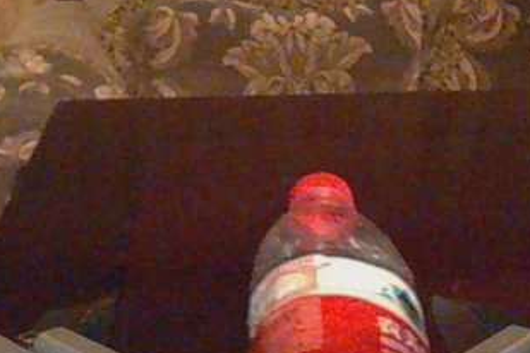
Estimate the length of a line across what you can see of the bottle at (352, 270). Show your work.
Real size ≈ 6.0 cm
Opposite edges: (255, 271), (409, 270)
Apparent size = √((409 − 255)² + (271 − 270)²) = 154 px
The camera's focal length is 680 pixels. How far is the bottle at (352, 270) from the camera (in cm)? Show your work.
Depth = focal length × real size ÷ apparent size = 680 × 6.0 ÷ 154 = 26.5 cm
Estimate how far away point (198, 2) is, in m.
1.421
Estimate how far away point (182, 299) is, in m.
0.330
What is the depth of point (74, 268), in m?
0.353
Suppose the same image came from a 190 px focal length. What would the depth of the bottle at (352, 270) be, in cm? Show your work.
Depth = focal length × real size ÷ apparent size = 190 × 6.0 ÷ 154 = 7.4 cm
